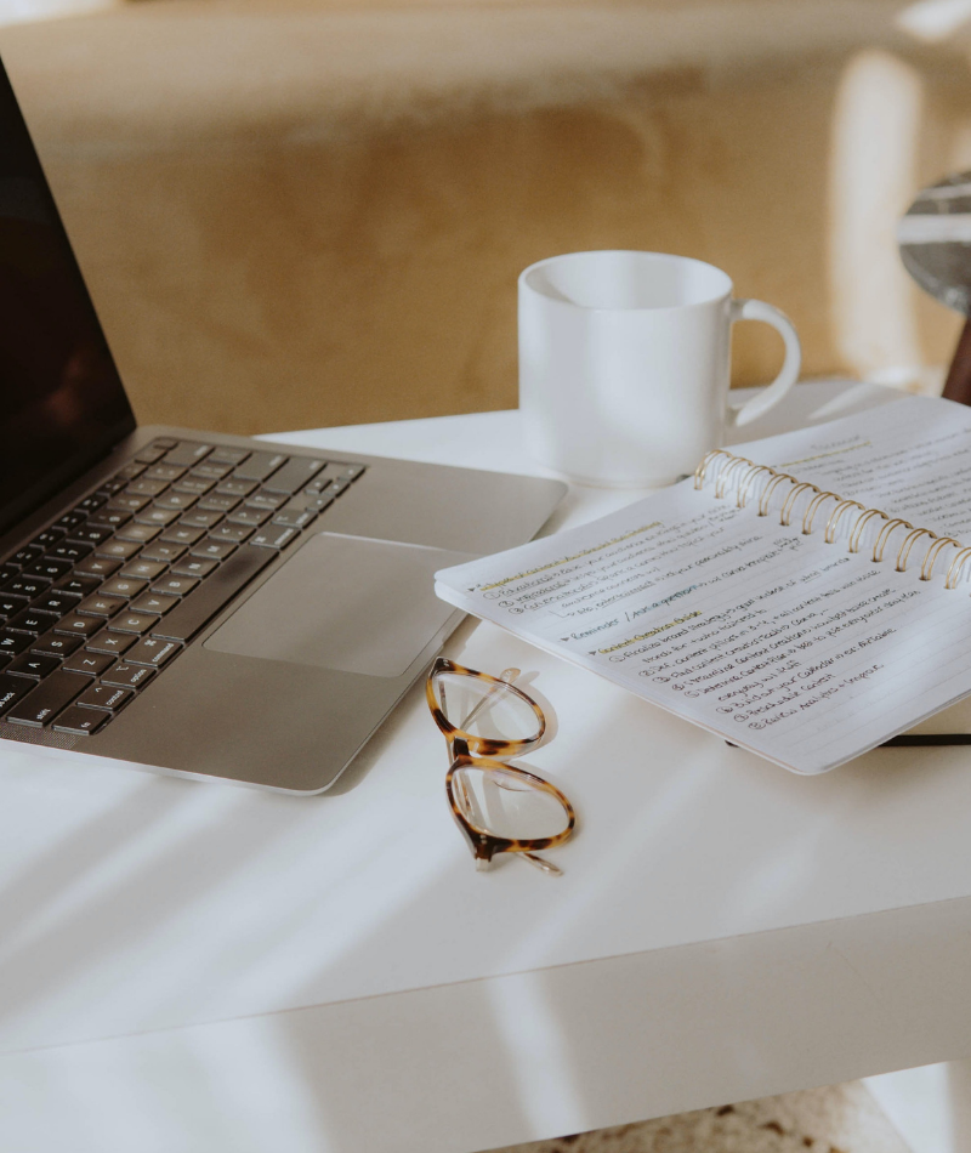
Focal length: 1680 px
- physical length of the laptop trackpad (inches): 5.1
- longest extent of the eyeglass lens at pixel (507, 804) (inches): 1.9
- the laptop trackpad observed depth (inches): 30.8
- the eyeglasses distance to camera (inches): 27.4
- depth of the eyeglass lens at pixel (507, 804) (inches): 26.9
